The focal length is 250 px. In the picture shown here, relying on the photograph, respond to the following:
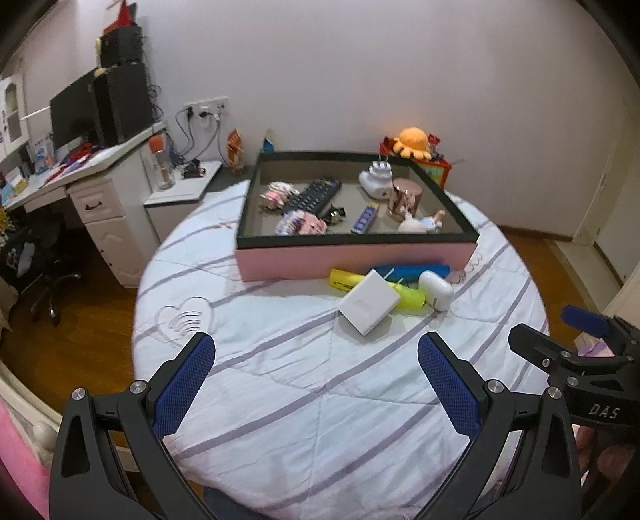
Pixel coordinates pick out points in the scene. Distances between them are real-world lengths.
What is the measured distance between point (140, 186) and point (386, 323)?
1149 mm

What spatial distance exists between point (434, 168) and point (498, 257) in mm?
891

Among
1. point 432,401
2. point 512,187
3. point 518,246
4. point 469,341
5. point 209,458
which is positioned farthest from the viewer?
point 518,246

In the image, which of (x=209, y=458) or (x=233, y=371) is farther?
(x=233, y=371)

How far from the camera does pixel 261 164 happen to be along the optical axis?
39.9cm

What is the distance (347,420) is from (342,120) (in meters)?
1.25

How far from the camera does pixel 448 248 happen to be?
0.26 m

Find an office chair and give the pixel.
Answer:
[44,260]

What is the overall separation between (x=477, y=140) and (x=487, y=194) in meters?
0.44

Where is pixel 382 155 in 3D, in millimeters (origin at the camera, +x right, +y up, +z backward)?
(125, 197, -411)

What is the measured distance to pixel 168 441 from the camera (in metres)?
0.14

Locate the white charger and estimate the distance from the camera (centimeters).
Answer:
(369, 302), 22.2 centimeters

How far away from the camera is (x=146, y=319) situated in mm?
218

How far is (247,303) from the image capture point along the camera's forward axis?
0.24 meters

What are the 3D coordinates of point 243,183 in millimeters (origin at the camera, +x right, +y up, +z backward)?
(-130, 146, -426)

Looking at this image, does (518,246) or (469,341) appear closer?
(469,341)

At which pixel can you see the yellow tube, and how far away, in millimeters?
(408, 295), 239 millimeters

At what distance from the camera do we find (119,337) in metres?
0.90

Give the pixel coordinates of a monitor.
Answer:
(72, 112)

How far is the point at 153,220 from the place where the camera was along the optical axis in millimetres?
990

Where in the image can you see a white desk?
[100,200]

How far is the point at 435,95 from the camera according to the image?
95.7 centimetres
